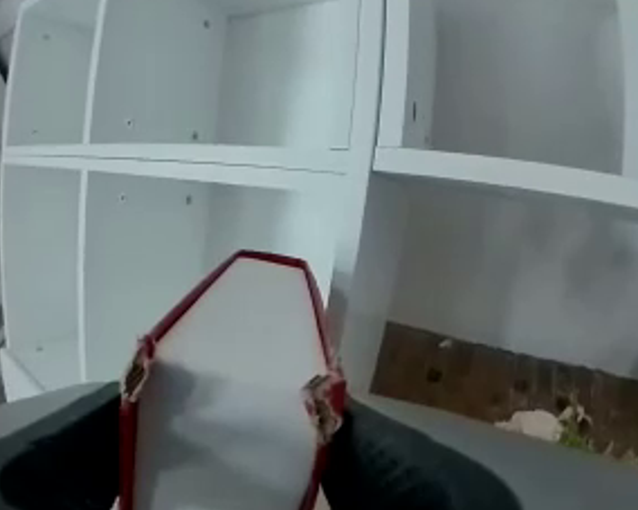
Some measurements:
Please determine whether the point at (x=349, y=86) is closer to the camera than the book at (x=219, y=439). no
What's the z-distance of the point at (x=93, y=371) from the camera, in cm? 40.8 cm from the camera.
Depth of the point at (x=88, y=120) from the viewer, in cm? Maybe 32.8 cm.
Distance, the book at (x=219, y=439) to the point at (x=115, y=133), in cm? Around 41.6 cm, point to point.
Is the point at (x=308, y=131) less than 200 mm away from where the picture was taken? no
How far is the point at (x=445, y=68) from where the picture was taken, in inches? The depth is 20.3 in.
